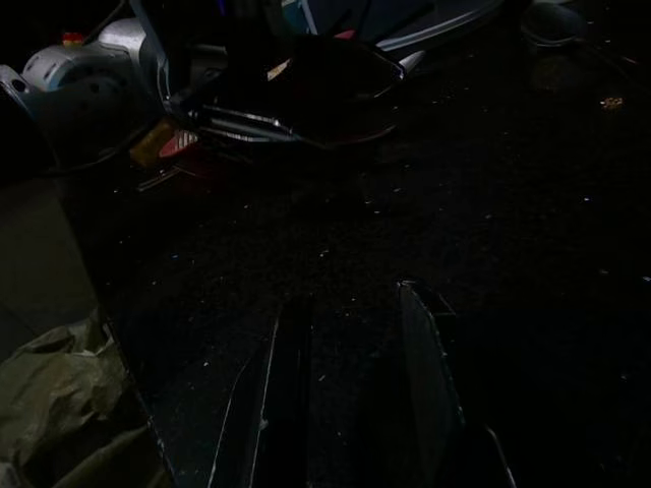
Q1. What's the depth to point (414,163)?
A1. approximately 226 millimeters

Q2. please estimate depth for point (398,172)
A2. approximately 216 millimeters

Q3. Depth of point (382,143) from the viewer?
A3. approximately 255 millimeters

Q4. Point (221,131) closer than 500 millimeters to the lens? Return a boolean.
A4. true

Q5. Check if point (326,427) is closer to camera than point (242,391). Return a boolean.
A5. false

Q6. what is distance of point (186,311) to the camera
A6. approximately 163 millimeters

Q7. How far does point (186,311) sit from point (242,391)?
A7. approximately 103 millimeters

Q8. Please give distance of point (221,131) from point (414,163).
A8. approximately 105 millimeters

